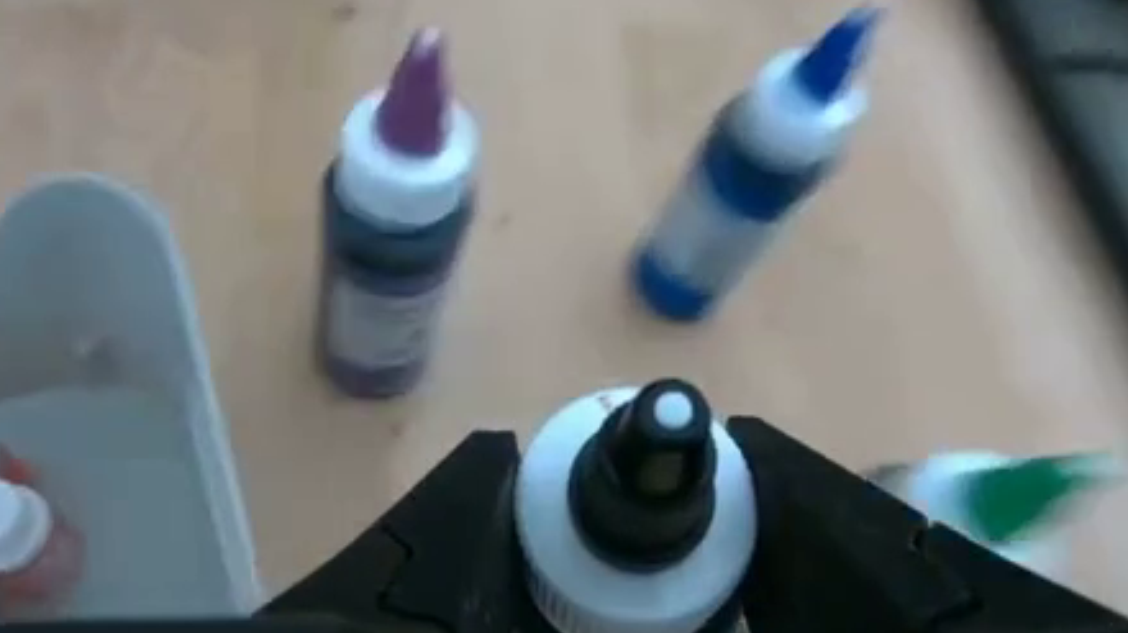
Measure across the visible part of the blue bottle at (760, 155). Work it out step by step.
Real span ~ 3.3 cm
Edges: (716, 118), (808, 196)
Apparent span = sqrt((808 - 716)**2 + (196 - 118)**2) = 121 px
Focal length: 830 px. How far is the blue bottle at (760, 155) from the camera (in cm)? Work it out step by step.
Distance from the camera = focal length * real span / apparent span = 830 * 3.3 / 121 = 22.6 cm
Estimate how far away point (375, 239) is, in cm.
17.9
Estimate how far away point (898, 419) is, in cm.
27.9
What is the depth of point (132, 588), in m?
0.20
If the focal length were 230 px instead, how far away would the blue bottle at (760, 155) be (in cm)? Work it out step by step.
Distance from the camera = focal length * real span / apparent span = 230 * 3.3 / 121 = 6.3 cm
